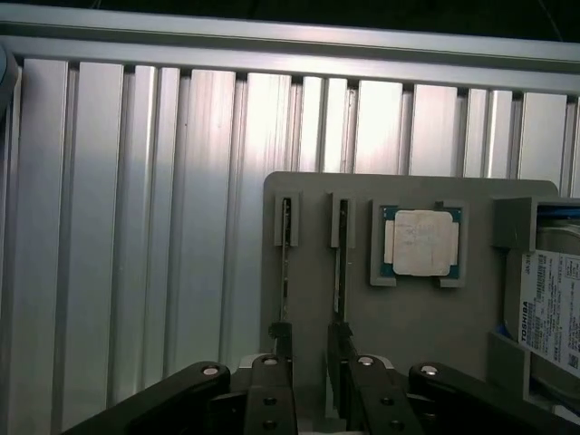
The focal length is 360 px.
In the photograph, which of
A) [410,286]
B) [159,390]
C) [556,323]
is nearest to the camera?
[159,390]

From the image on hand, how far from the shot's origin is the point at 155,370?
0.253m

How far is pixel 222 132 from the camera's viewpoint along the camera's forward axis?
252 mm

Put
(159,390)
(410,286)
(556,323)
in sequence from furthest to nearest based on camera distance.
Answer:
(410,286) → (556,323) → (159,390)

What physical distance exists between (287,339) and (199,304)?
134 millimetres

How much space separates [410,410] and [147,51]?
26.9 cm

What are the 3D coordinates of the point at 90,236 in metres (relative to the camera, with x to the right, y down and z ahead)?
(-0.141, 0.011, 0.251)

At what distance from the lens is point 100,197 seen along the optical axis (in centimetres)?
25.1

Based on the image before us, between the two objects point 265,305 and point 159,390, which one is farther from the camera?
point 265,305

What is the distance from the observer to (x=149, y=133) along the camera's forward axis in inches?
9.89

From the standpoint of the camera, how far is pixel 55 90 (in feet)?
0.820

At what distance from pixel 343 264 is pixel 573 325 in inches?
4.91

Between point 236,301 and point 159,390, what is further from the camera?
point 236,301

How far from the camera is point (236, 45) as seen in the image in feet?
0.830

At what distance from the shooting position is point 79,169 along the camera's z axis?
9.87 inches

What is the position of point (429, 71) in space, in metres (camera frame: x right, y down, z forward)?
(0.100, -0.108, 0.253)

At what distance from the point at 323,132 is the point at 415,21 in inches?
42.29

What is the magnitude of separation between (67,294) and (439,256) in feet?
0.849

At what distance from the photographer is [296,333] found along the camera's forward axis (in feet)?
0.810

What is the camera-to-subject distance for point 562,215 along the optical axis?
0.205 metres

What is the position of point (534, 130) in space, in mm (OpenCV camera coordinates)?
(176, -66, 253)

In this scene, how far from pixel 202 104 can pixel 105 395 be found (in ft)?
0.716
